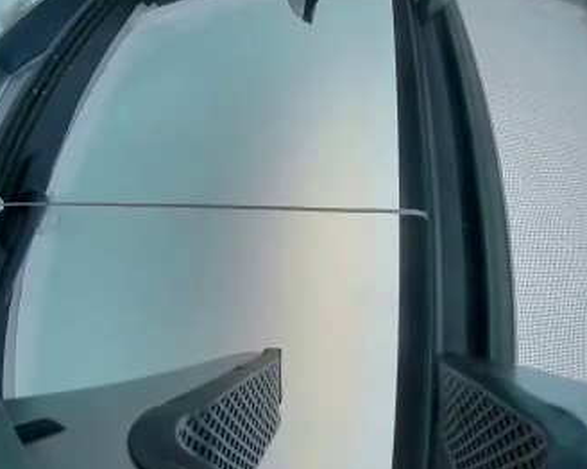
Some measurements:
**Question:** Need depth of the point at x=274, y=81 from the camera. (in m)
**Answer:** 0.252 meters

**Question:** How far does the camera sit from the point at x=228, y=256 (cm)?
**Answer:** 21.3 centimeters

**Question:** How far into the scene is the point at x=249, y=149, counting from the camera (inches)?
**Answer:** 9.3 inches

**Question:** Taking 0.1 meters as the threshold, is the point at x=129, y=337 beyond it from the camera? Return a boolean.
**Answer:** True

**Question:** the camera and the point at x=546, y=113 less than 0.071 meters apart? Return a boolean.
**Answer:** False

